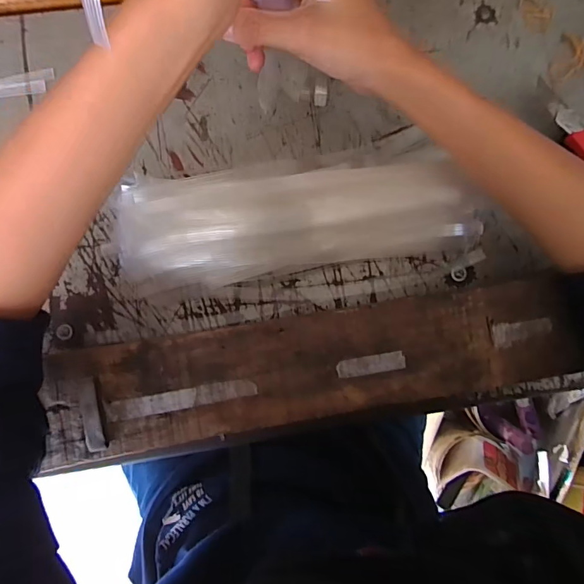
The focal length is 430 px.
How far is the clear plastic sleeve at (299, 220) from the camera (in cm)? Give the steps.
Opposite edges: (116, 241), (472, 202)
Physical size ≈ 25.6 cm
Size in pixels = √((472 - 116)² + (241 - 202)²) = 358 px
Depth = focal length · physical size / size in pixels = 430 · 25.6 / 358 = 30.7 cm
